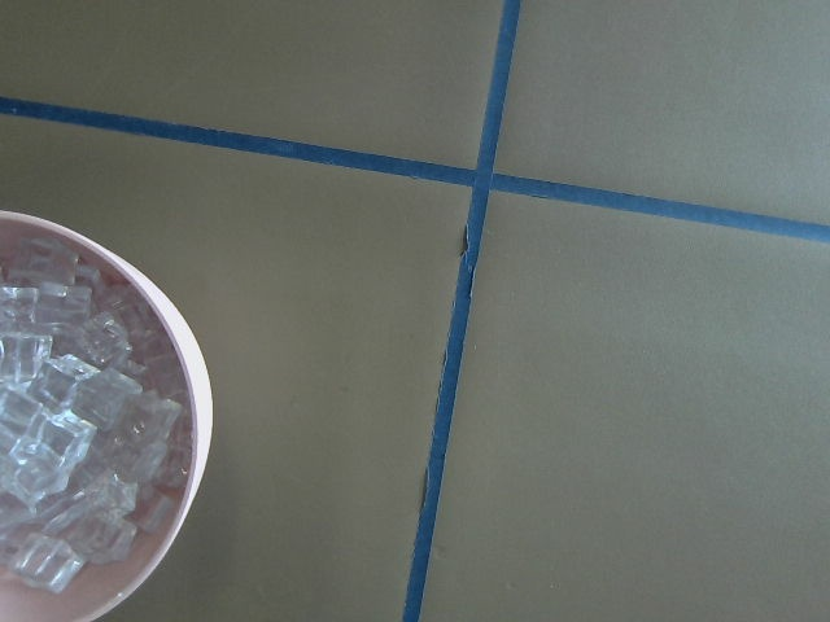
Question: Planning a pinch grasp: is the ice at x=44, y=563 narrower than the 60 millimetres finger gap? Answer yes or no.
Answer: yes

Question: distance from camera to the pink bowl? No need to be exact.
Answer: 300 millimetres

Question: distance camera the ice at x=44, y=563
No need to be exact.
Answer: 310 millimetres

